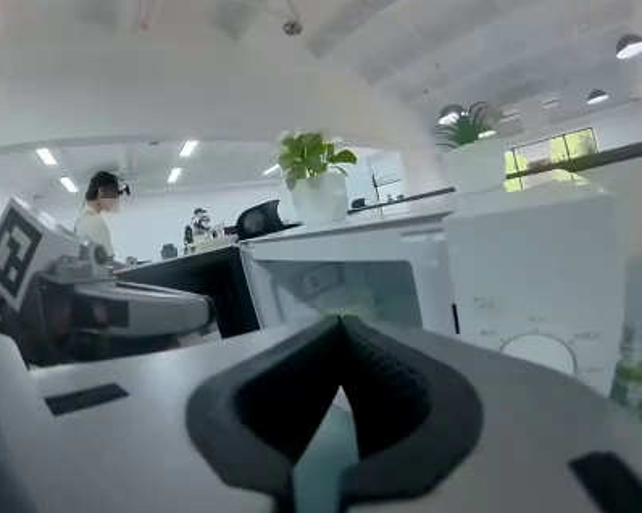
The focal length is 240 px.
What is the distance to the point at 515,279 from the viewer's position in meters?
0.101

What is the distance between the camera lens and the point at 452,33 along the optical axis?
7.692ft

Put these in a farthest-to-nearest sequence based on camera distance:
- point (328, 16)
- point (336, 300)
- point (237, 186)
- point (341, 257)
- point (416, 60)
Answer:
point (237, 186) → point (416, 60) → point (328, 16) → point (336, 300) → point (341, 257)

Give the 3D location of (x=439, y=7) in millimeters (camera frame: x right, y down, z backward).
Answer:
(1567, -3286, -1936)

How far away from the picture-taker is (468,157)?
203 mm

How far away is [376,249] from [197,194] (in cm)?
576.9

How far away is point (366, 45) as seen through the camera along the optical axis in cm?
280.4

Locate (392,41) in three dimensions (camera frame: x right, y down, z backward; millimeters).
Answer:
(1058, -3248, -2671)

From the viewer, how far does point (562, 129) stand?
3.021 metres

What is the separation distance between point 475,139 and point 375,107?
4706 mm

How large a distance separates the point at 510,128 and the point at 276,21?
5094mm

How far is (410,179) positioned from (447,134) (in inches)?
203.80

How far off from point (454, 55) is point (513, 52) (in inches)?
43.65

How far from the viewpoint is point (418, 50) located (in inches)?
111.05

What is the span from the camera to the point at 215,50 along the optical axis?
220.5cm

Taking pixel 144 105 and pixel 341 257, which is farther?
pixel 144 105

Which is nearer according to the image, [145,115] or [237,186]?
[145,115]

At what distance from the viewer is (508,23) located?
73.57 inches

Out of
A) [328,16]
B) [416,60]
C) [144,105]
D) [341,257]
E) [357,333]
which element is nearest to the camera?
[357,333]

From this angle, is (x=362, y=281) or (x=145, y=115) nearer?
(x=362, y=281)

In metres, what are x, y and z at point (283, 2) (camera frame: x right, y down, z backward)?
(-0.517, -2.758, -1.780)

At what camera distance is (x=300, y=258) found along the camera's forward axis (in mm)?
288

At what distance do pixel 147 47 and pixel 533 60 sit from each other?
19.229ft
